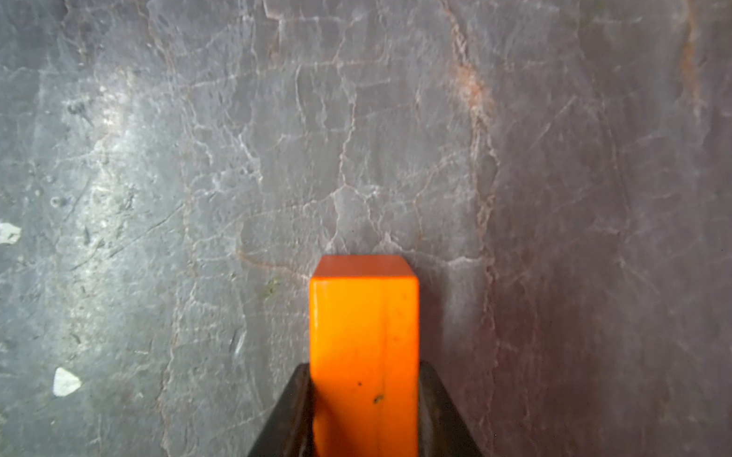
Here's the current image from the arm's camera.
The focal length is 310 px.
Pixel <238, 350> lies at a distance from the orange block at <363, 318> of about 5.5 centimeters.
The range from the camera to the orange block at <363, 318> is 8.4 centimeters.
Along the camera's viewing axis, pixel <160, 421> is 11.0 centimeters out.
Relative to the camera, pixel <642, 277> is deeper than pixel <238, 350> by 2.8 centimeters.
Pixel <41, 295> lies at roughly 9.9 centimeters from the camera.
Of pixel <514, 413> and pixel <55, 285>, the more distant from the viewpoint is pixel <514, 413>.
